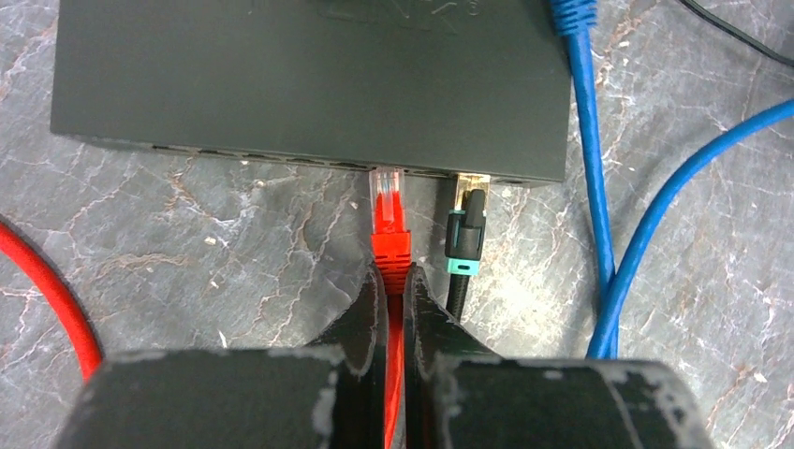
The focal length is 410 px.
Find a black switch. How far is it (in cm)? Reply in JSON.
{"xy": [309, 84], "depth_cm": 12.6}
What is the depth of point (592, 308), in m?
0.16
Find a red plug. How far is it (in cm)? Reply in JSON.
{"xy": [389, 215], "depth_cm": 13.6}
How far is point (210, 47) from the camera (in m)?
0.12
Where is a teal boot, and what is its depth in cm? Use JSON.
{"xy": [465, 238], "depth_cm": 14.0}
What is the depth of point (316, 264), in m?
0.15
